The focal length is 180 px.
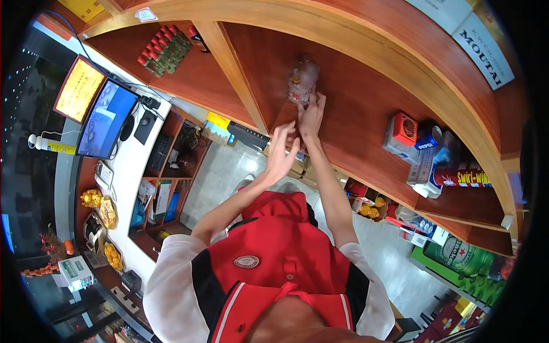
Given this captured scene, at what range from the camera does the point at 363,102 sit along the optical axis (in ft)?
1.658

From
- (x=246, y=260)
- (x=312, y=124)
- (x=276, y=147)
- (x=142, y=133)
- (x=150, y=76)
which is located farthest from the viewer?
(x=142, y=133)

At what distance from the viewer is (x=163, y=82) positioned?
651mm

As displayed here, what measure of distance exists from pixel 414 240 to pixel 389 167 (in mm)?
1485

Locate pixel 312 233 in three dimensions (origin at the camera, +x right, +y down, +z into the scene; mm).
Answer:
(113, 172, 386)

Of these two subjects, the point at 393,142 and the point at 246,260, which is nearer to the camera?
the point at 246,260

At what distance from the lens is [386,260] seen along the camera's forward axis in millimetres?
1337

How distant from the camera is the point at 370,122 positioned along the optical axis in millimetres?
511

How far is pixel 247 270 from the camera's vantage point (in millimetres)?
248

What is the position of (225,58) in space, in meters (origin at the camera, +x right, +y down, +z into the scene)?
(-0.049, -0.124, 0.183)

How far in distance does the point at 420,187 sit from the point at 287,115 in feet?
1.766

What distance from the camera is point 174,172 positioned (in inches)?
58.26

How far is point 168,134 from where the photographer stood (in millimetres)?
1042

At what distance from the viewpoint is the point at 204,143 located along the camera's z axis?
1.585m

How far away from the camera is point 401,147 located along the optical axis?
0.450 metres

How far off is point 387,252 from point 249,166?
5.732ft

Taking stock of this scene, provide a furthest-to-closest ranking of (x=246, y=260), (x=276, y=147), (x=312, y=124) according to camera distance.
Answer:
(x=312, y=124) → (x=276, y=147) → (x=246, y=260)

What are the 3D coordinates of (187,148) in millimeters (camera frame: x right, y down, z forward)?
(-749, -121, 1567)

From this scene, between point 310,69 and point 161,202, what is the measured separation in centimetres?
135.5

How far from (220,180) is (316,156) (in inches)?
49.83

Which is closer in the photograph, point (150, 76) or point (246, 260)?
point (246, 260)

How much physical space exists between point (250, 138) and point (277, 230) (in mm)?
829

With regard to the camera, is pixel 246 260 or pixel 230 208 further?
pixel 230 208
